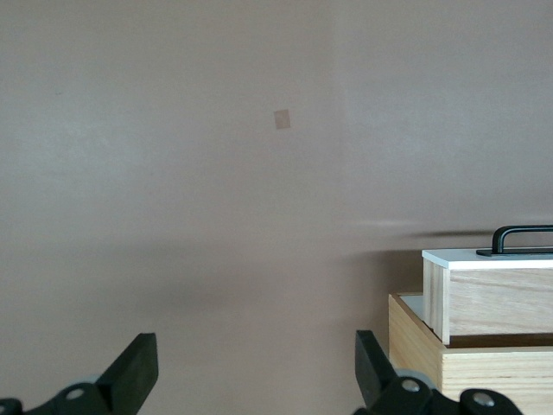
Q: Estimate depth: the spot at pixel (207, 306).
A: 0.582 meters
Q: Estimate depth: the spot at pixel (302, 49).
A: 0.532 meters
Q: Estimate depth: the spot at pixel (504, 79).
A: 0.527 meters
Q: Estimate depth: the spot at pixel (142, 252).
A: 0.575 meters
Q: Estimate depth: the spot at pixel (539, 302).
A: 0.405 meters
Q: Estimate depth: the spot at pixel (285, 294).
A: 0.575 meters
